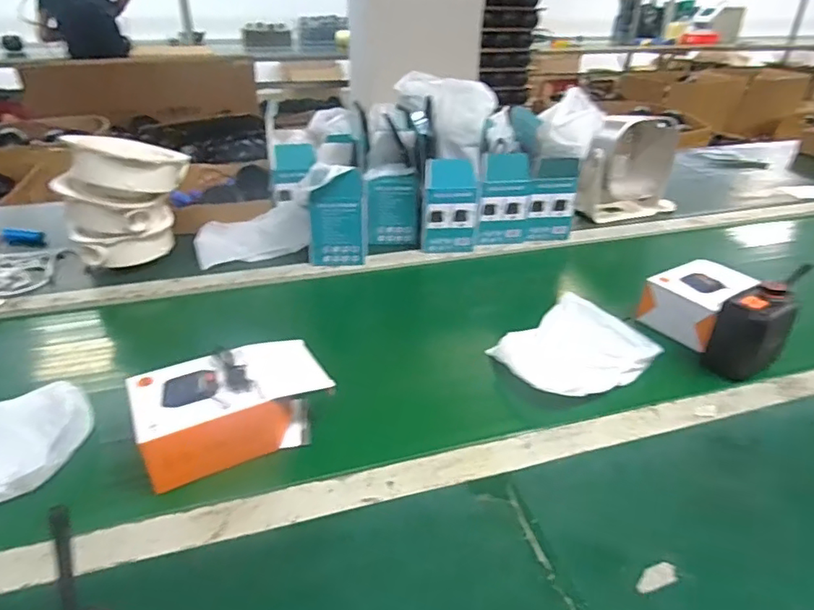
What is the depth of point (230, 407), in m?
0.489
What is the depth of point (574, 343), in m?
0.595
